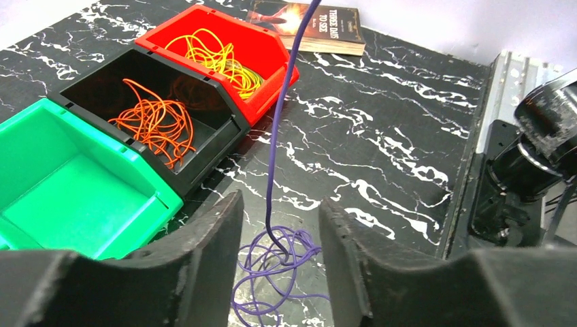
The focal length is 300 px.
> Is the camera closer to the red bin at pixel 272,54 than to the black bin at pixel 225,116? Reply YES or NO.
NO
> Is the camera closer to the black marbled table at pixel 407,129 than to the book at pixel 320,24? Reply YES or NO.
YES
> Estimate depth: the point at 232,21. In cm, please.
40.9cm
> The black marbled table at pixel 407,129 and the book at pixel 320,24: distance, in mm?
263mm
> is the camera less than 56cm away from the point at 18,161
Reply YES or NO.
YES
